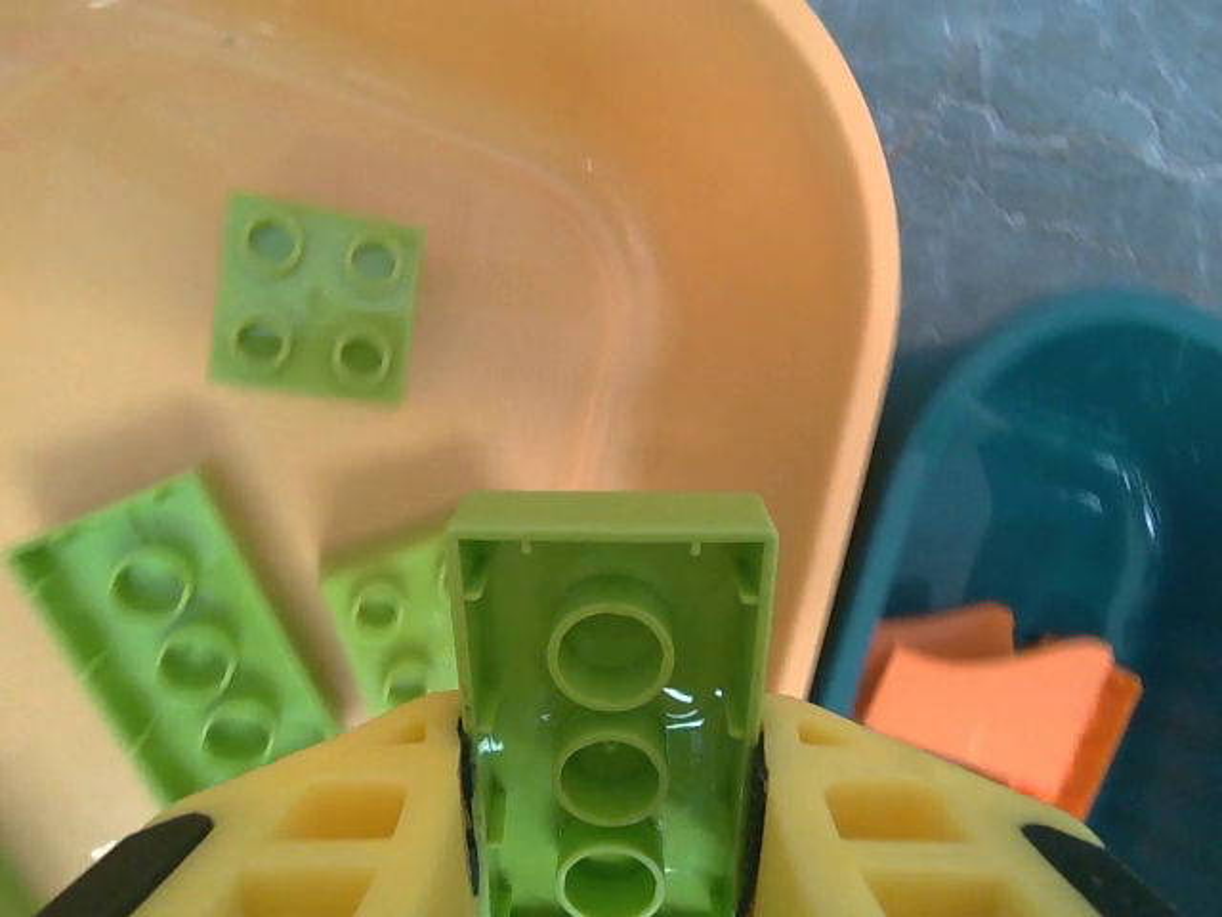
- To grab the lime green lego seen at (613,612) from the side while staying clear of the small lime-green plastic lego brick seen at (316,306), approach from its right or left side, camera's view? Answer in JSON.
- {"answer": "right"}
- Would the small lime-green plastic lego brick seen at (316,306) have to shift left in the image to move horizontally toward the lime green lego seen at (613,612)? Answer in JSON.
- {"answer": "no"}
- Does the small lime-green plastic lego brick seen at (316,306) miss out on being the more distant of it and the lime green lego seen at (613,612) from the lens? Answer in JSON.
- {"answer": "no"}
